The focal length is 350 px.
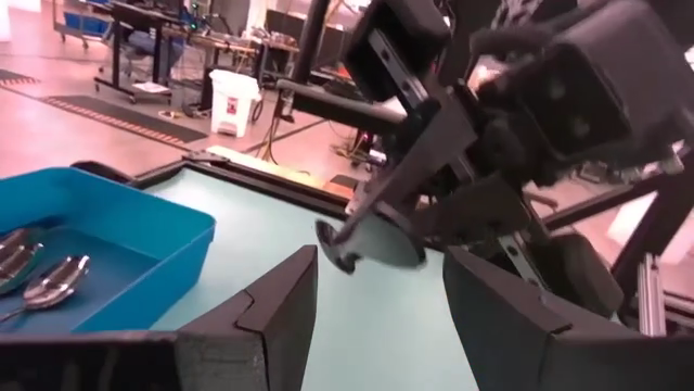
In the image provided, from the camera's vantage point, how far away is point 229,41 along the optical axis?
4.649 metres

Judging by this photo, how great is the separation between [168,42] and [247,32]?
46.10 inches

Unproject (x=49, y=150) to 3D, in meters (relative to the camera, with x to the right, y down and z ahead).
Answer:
(-2.055, -0.330, 2.373)

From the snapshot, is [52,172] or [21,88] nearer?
[52,172]

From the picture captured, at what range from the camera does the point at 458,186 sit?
0.183 metres

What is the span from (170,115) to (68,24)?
9.275 feet

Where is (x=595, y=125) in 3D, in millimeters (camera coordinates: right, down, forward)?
(96, -29, 136)

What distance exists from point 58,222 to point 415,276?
421 millimetres

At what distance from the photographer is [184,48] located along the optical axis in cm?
448.4

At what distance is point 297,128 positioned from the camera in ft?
14.807

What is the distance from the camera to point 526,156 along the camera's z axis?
0.529 feet

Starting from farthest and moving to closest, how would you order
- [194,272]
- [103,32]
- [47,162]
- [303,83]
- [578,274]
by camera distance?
[103,32] > [47,162] > [303,83] > [194,272] > [578,274]

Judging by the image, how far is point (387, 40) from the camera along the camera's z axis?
0.585 ft

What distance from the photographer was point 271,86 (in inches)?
211.22

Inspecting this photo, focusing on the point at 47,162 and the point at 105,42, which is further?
the point at 105,42

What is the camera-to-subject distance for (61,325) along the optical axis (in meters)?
0.270

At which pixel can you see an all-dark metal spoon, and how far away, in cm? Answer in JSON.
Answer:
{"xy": [367, 241], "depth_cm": 14.9}

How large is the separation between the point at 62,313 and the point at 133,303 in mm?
88
